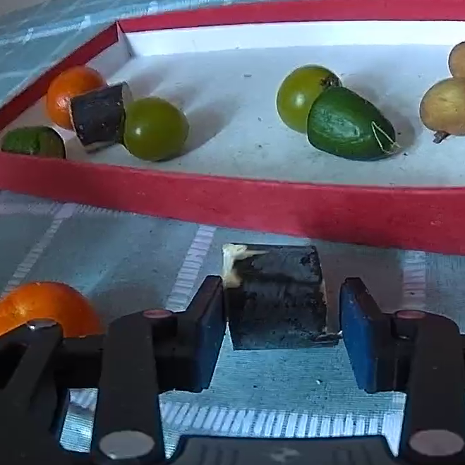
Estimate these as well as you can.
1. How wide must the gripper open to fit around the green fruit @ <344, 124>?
2.7 cm.
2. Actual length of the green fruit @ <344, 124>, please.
4.1 cm.
